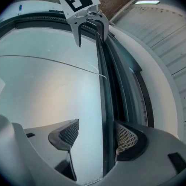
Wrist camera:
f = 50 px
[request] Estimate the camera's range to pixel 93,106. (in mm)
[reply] Approx. 167mm
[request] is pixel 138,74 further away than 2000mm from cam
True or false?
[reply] False
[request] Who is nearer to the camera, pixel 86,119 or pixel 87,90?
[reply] Pixel 86,119
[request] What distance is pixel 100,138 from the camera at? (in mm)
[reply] Approx. 138mm
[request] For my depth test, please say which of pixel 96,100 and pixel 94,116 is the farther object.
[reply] Pixel 96,100
